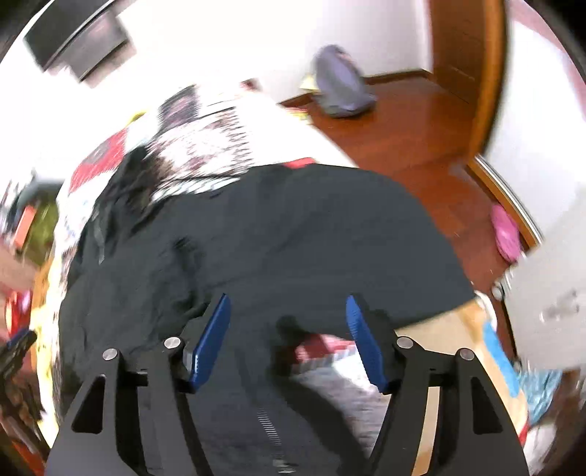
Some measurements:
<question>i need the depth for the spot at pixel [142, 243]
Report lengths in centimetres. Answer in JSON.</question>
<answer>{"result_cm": 29.7}</answer>
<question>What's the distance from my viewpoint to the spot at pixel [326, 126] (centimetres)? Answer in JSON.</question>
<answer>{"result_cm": 109.8}</answer>
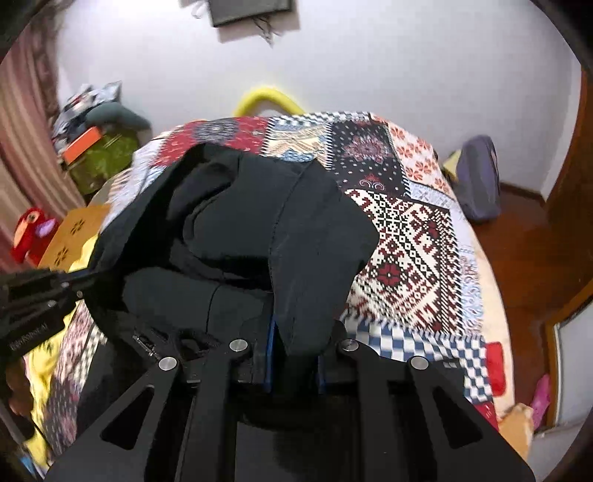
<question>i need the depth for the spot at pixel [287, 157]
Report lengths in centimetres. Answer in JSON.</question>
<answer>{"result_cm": 46.1}</answer>
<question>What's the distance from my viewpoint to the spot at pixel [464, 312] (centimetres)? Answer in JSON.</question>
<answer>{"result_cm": 26.3}</answer>
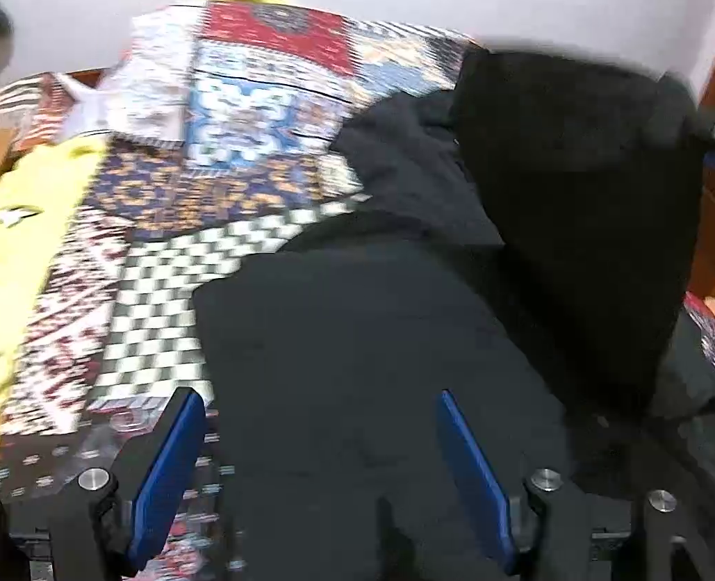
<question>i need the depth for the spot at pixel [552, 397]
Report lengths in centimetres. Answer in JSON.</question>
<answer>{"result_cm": 25.6}</answer>
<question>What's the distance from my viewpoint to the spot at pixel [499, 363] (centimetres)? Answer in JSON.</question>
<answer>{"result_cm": 26.8}</answer>
